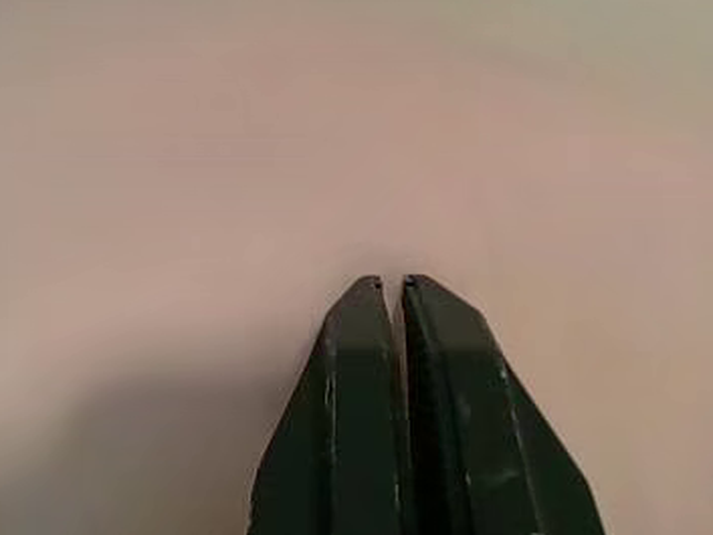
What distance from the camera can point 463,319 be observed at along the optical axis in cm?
9.2

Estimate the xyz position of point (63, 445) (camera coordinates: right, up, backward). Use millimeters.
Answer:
(-34, -21, -96)

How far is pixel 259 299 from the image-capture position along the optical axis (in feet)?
0.351

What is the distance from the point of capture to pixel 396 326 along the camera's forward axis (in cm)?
10.7

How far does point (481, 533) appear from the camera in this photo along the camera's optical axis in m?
0.069

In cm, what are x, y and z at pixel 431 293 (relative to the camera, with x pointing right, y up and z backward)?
(0.9, -0.3, -9.8)

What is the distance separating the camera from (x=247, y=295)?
10.7 cm

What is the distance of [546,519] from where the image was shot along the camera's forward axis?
72 mm

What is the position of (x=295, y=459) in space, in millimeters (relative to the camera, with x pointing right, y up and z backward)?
(-6, -17, -76)

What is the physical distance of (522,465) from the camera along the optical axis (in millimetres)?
74

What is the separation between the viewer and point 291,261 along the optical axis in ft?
0.364

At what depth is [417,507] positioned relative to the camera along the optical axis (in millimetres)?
76
